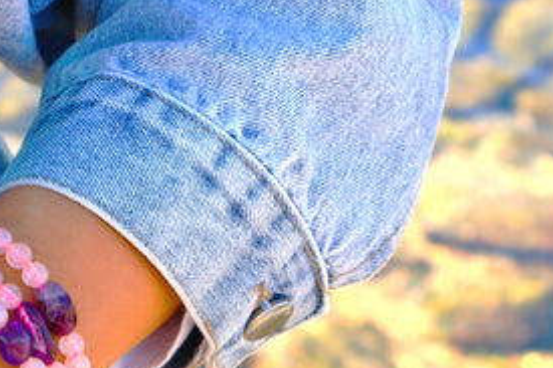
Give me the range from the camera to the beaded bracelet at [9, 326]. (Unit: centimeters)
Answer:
Around 48.9 centimeters.
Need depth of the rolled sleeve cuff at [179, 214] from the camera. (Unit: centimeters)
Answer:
Around 51.6 centimeters.
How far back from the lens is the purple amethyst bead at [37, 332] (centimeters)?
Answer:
Around 49.0 centimeters.
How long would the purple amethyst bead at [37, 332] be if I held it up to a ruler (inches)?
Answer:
Around 0.7 inches.
